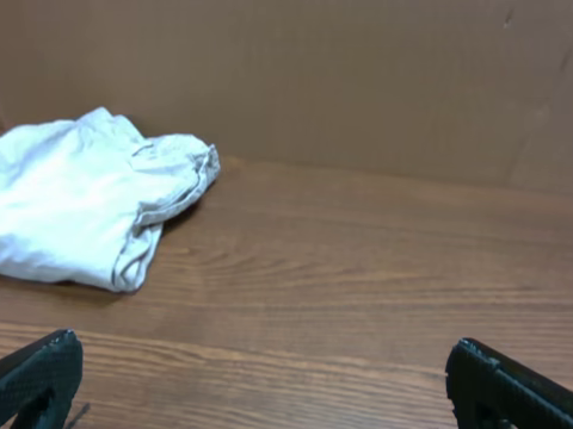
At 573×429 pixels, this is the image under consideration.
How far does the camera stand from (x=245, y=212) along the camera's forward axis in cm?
48.0

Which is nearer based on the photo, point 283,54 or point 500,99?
point 283,54

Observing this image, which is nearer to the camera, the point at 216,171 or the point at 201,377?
the point at 201,377

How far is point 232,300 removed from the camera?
35.0cm

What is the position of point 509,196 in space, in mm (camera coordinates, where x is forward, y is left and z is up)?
(624, -349, 29)

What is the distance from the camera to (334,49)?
52.5cm

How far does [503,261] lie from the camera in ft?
1.52

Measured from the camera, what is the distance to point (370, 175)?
62.2cm

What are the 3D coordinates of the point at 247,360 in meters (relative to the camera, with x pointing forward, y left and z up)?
(0.297, 0.030, -0.113)

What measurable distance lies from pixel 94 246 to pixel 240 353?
149mm

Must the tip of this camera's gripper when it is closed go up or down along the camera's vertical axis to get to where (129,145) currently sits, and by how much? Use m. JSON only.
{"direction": "up", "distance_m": 0.121}

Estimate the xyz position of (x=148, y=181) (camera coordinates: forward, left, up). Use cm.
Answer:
(42.0, 15.2, 3.6)

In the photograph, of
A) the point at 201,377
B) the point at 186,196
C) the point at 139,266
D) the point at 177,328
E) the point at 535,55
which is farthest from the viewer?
the point at 535,55

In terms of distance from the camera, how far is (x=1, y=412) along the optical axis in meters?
0.07

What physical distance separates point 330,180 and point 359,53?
18.2 centimetres

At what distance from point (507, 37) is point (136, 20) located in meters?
0.49

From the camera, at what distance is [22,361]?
7.2cm

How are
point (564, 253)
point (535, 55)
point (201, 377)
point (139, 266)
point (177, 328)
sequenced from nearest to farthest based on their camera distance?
point (201, 377), point (177, 328), point (139, 266), point (564, 253), point (535, 55)

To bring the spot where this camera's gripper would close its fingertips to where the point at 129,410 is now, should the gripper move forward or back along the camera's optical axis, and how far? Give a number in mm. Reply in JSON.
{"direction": "forward", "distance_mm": 155}

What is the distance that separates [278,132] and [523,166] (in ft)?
1.28

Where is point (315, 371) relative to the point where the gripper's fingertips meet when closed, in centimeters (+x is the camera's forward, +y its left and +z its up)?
(20.2, -2.8, -8.6)

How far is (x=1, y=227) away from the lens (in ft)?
1.03

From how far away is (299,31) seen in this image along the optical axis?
0.51 metres

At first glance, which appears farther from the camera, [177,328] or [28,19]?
[28,19]

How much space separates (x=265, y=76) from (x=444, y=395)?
44.0 centimetres

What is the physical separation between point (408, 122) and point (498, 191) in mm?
192

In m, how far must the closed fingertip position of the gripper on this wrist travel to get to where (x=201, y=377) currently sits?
0.21
